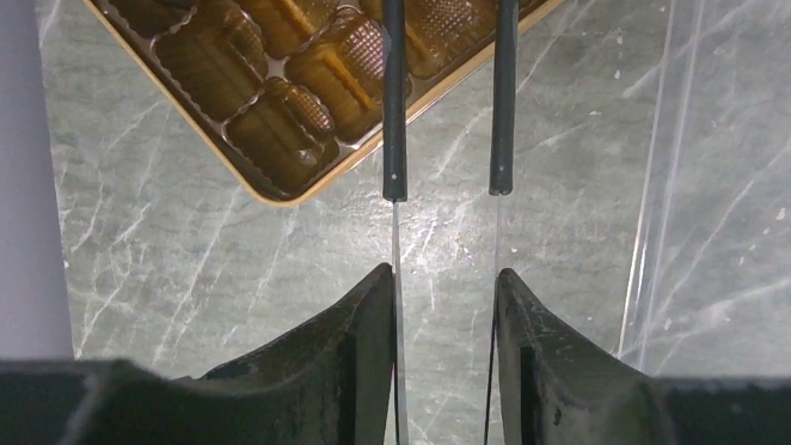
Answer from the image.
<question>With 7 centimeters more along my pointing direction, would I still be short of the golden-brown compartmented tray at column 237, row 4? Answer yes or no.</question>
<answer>yes</answer>
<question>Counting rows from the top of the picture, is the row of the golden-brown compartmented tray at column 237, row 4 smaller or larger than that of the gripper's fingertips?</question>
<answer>smaller</answer>
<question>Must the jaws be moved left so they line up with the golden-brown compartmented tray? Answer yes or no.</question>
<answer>yes</answer>
